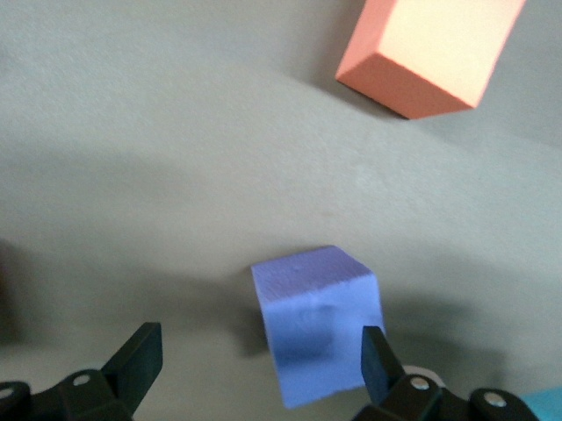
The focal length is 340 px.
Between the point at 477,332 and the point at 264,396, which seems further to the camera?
the point at 477,332

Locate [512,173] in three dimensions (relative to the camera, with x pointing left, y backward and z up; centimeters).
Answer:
(-16.5, -24.3, 3.0)

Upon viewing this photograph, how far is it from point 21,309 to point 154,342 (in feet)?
0.36

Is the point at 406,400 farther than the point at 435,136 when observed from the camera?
No

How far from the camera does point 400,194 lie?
0.23 meters

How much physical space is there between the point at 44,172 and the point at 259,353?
0.17 m

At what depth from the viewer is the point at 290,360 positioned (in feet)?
0.53

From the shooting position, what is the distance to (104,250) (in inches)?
7.87

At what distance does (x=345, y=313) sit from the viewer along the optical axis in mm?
162

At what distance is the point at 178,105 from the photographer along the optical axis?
0.20 m

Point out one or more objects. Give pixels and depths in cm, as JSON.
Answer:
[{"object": "purple block", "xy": [317, 333], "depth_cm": 16.1}, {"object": "orange block", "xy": [430, 53], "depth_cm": 15.7}]

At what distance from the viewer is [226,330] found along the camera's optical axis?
22.1 centimetres

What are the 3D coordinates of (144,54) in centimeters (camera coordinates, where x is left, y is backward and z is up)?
(7.8, -18.9, 9.0)

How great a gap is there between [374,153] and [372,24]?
0.08 metres

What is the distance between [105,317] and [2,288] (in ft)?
0.19

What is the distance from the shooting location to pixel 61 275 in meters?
0.20

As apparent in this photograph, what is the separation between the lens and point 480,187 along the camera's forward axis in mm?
240

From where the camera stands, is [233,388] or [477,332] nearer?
[233,388]
